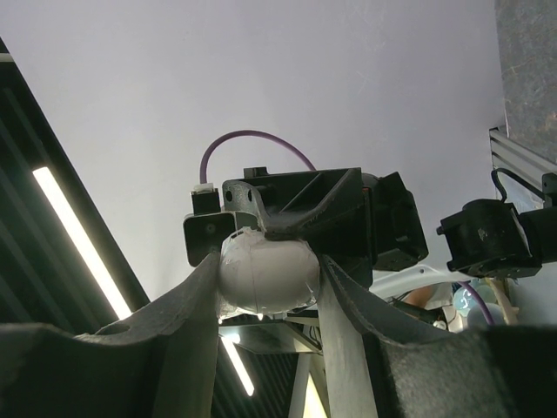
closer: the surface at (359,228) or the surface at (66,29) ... The surface at (359,228).
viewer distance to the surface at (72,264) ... 182.9 centimeters.
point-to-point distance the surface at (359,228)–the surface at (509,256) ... 25.8 centimeters.
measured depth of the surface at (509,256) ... 36.4 centimeters.
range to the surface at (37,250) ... 178.8 centimeters.
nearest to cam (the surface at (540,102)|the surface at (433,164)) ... The surface at (540,102).
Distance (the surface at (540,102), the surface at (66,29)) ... 84.9 centimeters.
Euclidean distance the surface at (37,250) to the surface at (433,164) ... 195.7 centimeters.
